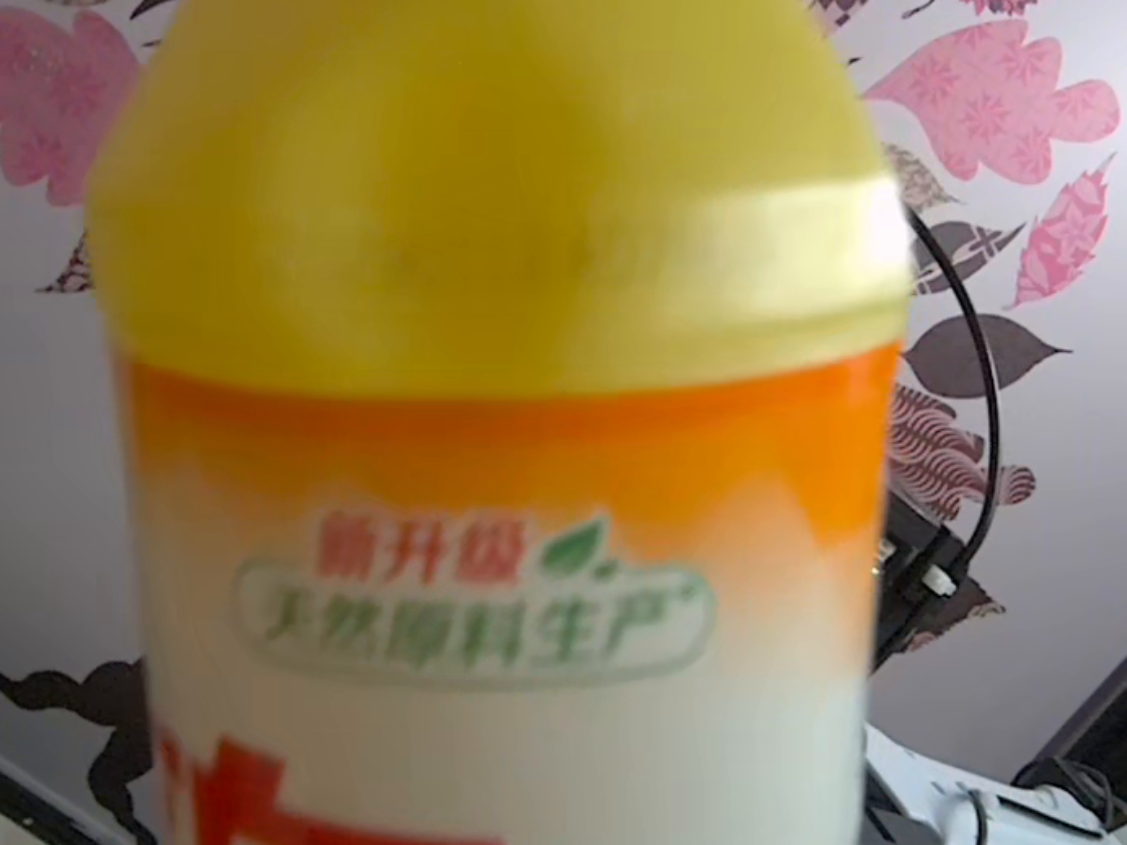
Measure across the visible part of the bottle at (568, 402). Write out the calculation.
True span ~ 4.6 cm
Edges: (123, 402), (888, 402)
Span in pixels = 888 - 123 = 765 px
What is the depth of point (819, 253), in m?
0.060
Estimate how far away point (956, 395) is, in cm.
70.4
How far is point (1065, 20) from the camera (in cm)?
66.3
